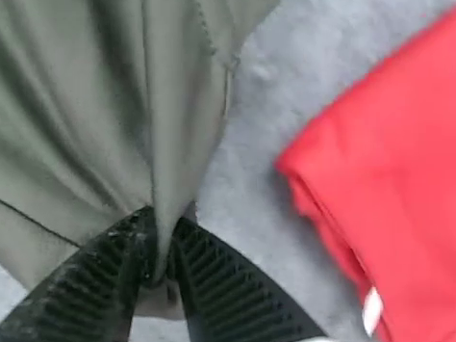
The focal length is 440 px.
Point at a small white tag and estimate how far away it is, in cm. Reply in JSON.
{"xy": [373, 305], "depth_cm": 18.7}
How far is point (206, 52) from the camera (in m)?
0.16
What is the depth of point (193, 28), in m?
0.15
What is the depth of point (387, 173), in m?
0.17
